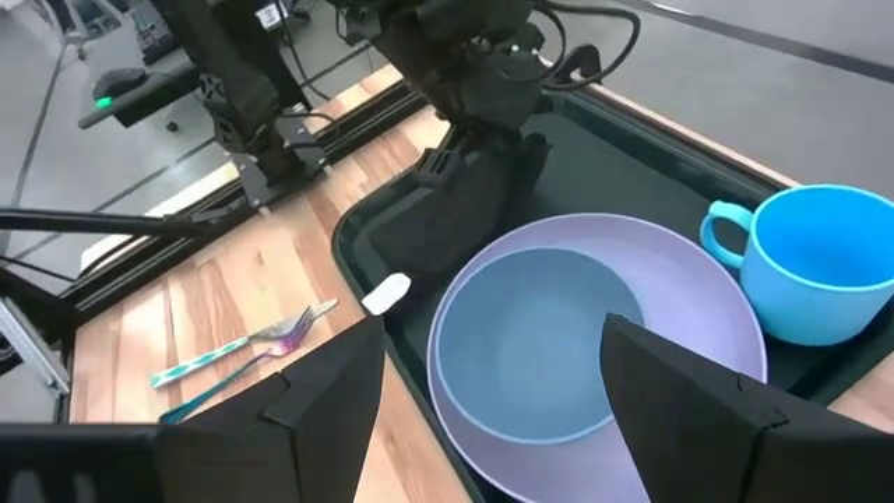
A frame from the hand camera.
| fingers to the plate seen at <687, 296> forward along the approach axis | 23.7 cm |
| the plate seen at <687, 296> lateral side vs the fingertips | Right |
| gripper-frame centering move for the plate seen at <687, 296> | 18.4 cm right, 10.6 cm down |
